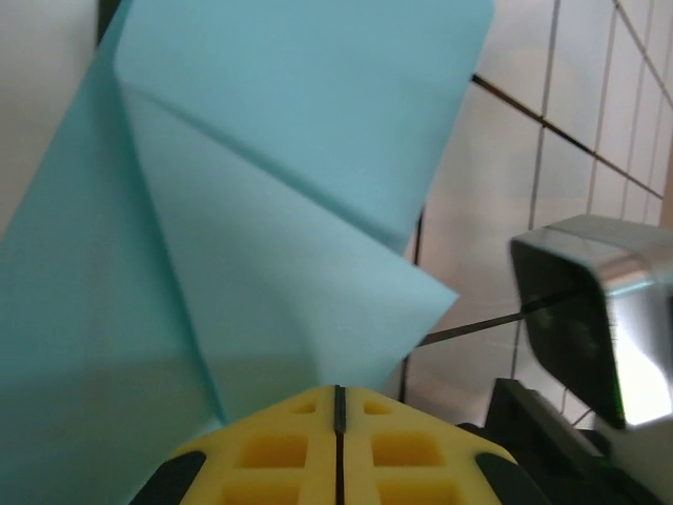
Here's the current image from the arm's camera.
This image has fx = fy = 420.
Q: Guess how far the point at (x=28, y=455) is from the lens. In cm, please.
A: 7.1 centimetres
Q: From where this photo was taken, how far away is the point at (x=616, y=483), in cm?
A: 10.8 centimetres
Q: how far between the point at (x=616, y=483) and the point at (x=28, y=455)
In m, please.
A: 0.135 metres
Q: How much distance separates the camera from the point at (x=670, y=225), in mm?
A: 497 millimetres
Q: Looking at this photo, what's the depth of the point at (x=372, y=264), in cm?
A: 12.1 centimetres
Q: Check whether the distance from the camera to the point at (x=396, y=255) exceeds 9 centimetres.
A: Yep
